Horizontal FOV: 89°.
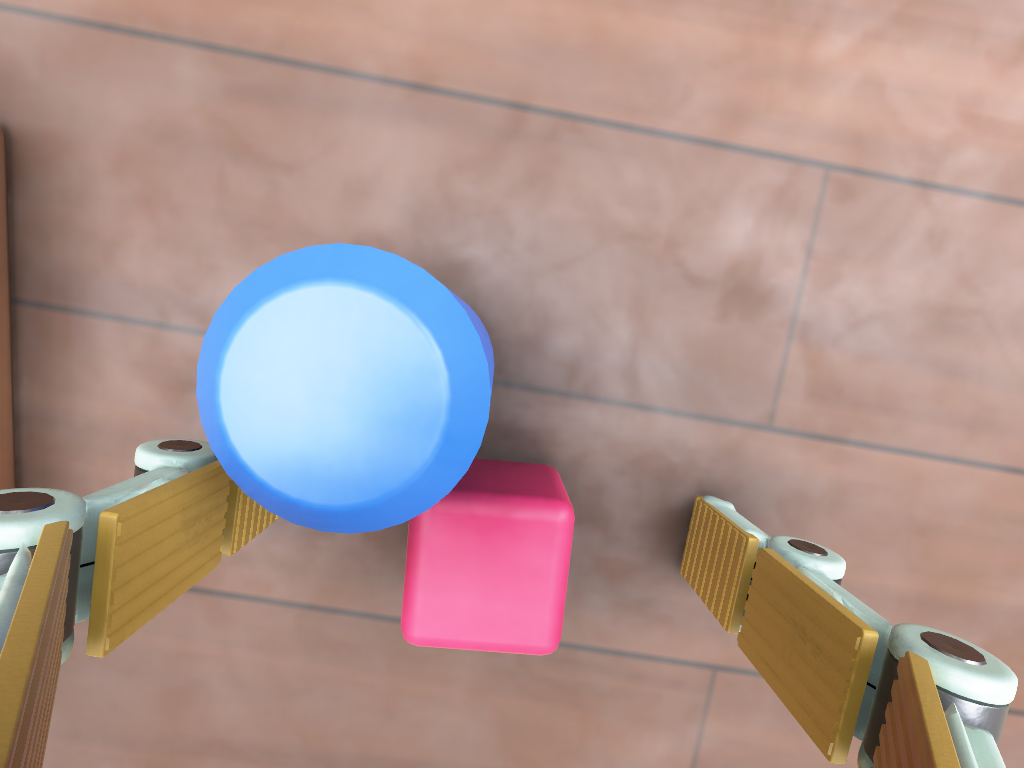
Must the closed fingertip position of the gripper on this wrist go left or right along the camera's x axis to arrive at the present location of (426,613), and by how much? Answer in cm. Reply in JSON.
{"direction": "left", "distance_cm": 1.8}

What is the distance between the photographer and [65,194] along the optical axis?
18.7 cm

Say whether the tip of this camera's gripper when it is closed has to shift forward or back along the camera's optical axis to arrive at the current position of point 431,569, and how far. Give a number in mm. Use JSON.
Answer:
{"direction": "back", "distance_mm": 41}

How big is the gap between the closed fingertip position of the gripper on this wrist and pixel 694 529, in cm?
7.7

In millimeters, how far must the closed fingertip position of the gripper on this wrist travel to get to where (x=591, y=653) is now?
75

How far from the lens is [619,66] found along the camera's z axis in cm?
18.7

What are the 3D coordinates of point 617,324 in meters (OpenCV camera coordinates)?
(0.040, -0.022, 0.197)

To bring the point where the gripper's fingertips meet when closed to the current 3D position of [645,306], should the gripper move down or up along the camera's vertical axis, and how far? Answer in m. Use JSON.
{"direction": "up", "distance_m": 0.076}

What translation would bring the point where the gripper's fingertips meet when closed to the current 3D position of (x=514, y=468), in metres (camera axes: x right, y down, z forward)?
(0.008, -0.017, -0.009)

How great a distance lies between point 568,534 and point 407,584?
5.0 cm

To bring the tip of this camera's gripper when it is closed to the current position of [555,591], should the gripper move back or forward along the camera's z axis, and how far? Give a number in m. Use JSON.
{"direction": "back", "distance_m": 0.039}

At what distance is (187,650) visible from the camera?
206mm

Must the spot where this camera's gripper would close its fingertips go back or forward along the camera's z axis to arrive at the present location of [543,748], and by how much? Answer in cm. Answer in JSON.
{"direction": "forward", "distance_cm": 2.0}

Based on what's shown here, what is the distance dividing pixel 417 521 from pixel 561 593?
0.159 feet

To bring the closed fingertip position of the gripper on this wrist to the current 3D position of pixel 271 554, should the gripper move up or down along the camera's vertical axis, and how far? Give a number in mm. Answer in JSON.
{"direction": "down", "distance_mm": 19}

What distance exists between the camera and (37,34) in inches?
7.15

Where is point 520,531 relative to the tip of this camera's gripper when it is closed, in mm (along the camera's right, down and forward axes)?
(9, -4, -42)

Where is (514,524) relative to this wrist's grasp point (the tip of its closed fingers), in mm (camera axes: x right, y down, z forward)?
(8, -6, -42)

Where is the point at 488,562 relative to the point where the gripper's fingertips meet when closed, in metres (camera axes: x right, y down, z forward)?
(0.000, 0.006, -0.041)

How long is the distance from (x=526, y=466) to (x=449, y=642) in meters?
0.063
